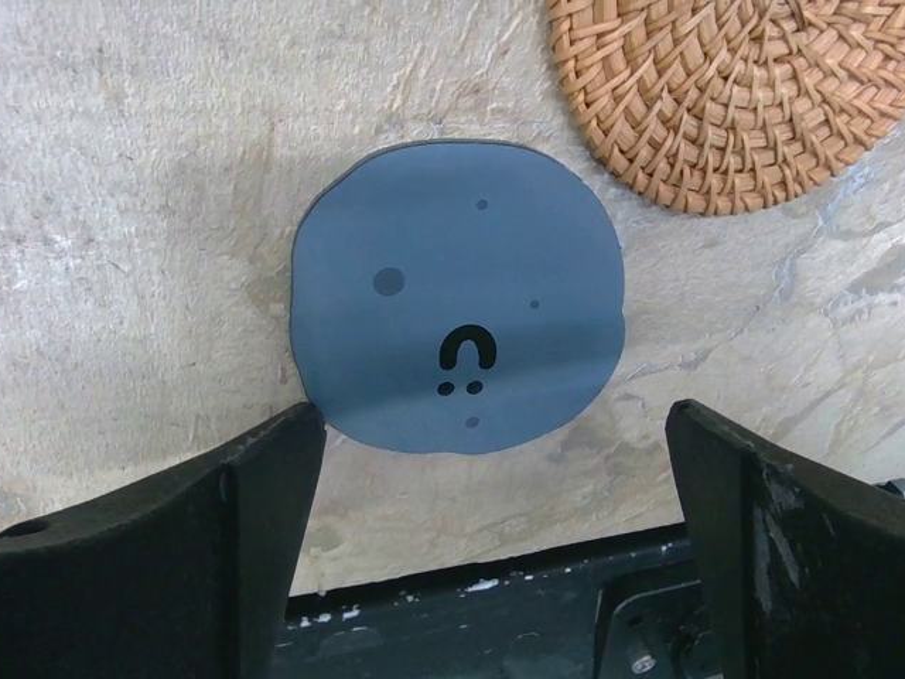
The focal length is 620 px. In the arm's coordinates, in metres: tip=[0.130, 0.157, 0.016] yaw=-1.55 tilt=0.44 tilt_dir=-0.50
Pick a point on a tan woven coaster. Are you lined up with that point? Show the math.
Tan woven coaster: at (737, 95)
Spot straight below the gripper: (484, 386)
Offset right in the image ≈ 0.055 m
Offset up in the image ≈ 0.070 m
Image right, in the arm's axes = (cos(yaw), sin(yaw)) = (cos(-1.55), sin(-1.55)) = (0.021, -1.000)
Image up, in the arm's axes = (-sin(yaw), cos(yaw)) = (1.000, 0.021)
Move = offset right × image right + offset up × image up = 0.055 × (0.021, -1.000) + 0.070 × (1.000, 0.021) = (0.071, -0.054) m
Target = tip + move = (0.130, 0.157) + (0.071, -0.054) = (0.201, 0.103) m
Distance to move = √(0.071² + (-0.054)²) = 0.089 m
Lined up (within 0.02 m)? 0.089 ≥ 0.02, so no
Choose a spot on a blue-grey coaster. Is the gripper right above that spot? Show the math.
Blue-grey coaster: at (457, 328)
Spot straight below the gripper: (484, 386)
Offset right in the image ≈ -0.007 m
Offset up in the image ≈ 0.018 m
Image right, in the arm's axes = (cos(yaw), sin(yaw)) = (cos(-1.55), sin(-1.55)) = (0.021, -1.000)
Image up, in the arm's axes = (-sin(yaw), cos(yaw)) = (1.000, 0.021)
Move = offset right × image right + offset up × image up = -0.007 × (0.021, -1.000) + 0.018 × (1.000, 0.021) = (0.018, 0.007) m
Target = tip + move = (0.130, 0.157) + (0.018, 0.007) = (0.148, 0.164) m
Distance to move = √(0.018² + 0.007²) = 0.019 m
Lined up (within 0.02 m)? 0.019 < 0.02, so yes
